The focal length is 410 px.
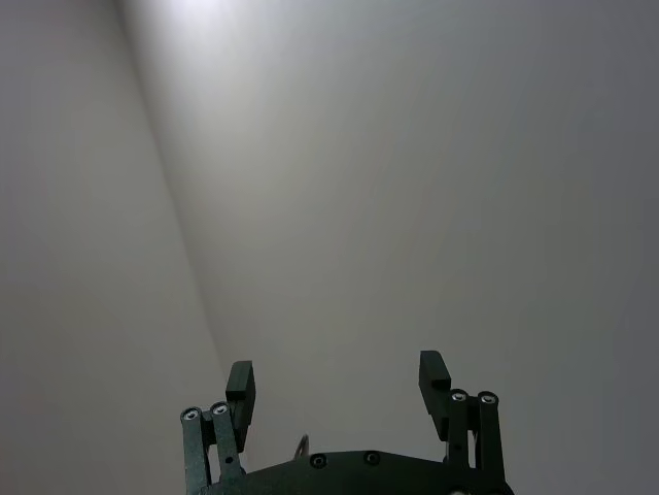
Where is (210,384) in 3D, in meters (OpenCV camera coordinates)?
(-0.261, 0.306, 0.907)

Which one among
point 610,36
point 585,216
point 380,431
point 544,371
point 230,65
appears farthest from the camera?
point 230,65

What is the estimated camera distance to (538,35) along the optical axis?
0.248 metres

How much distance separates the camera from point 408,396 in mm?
418

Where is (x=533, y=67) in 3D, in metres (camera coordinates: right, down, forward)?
(0.131, -0.114, 0.254)

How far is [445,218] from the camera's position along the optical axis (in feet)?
1.096

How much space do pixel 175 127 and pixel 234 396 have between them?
2.642 feet

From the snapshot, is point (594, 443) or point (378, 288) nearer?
point (594, 443)

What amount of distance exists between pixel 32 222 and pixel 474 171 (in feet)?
2.756

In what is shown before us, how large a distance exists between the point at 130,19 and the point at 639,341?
1.125m

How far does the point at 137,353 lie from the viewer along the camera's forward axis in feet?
2.754

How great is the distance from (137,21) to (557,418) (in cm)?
106.2

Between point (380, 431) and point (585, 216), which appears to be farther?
point (380, 431)

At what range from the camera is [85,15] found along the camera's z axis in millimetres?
951

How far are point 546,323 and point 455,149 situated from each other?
0.471ft

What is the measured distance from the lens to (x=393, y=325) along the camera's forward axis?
415mm

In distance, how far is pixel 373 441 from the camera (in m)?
0.491

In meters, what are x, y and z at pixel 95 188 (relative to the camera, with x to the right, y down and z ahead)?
(-0.502, -0.129, 0.873)

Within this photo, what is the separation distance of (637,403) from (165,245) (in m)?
0.891

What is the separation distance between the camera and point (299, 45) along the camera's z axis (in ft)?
1.475

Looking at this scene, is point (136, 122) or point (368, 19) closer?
point (368, 19)

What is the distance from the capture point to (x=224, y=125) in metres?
0.652

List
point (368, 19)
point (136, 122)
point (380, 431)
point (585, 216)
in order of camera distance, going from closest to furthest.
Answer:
point (585, 216) < point (368, 19) < point (380, 431) < point (136, 122)
